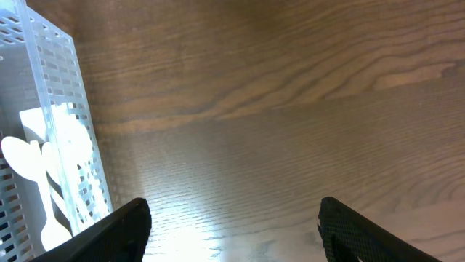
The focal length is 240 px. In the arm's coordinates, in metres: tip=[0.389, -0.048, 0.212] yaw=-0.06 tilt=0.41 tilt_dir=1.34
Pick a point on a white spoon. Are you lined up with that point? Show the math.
White spoon: at (22, 153)
Where the gripper would land: (218, 151)
Gap right in the image ≈ -0.240 m
Gap up in the image ≈ -0.002 m
Image right, in the arm's axes = (cos(yaw), sin(yaw)) = (cos(-0.06), sin(-0.06)) = (0.998, -0.060)
Image up, in the arm's axes = (-sin(yaw), cos(yaw)) = (0.060, 0.998)
Move = gap right × image right + gap up × image up = -0.240 × (0.998, -0.060) + (-0.002) × (0.060, 0.998) = (-0.240, 0.012) m
Target = tip + move = (0.389, -0.048) + (-0.240, 0.012) = (0.149, -0.036) m
Length of the move = √((-0.240)² + 0.012²) = 0.240 m
Lined up (within 0.02 m)? 0.240 ≥ 0.02, so no
